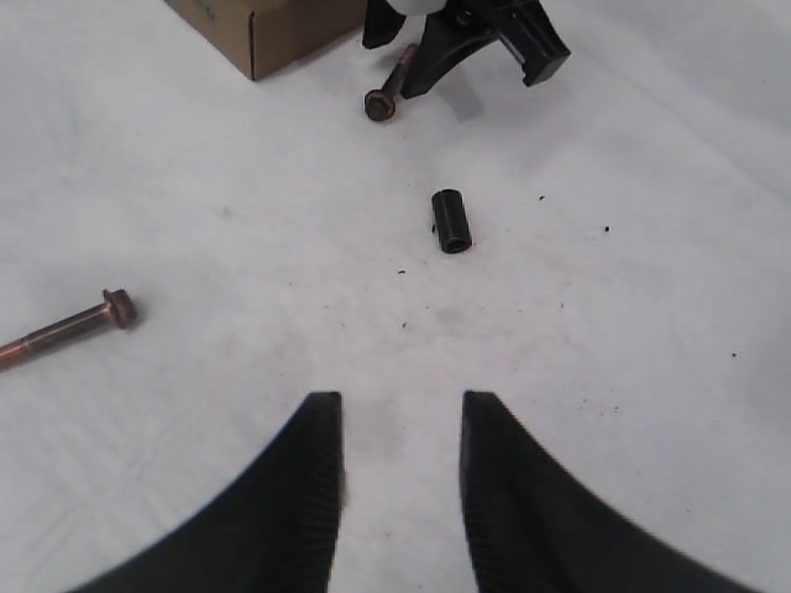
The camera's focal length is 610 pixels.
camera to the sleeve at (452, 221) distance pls About 34 centimetres from the camera.
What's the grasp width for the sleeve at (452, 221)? Around 2 centimetres, I'd say.
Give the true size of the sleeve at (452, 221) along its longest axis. It's 4 centimetres long.
